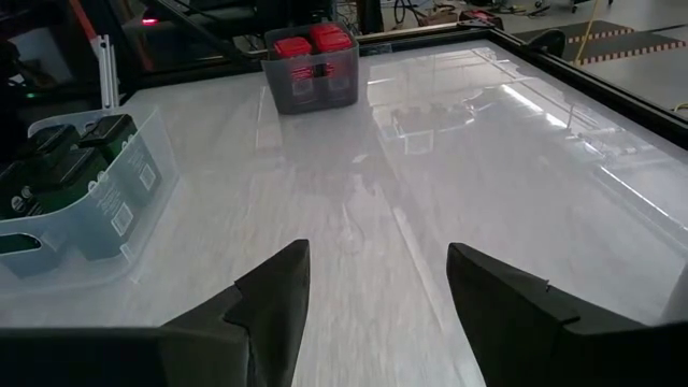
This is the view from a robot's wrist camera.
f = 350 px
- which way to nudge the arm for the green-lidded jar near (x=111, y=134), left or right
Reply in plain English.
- Hmm, left.
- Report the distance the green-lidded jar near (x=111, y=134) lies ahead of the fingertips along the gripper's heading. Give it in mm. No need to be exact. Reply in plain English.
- I'd say 227 mm.
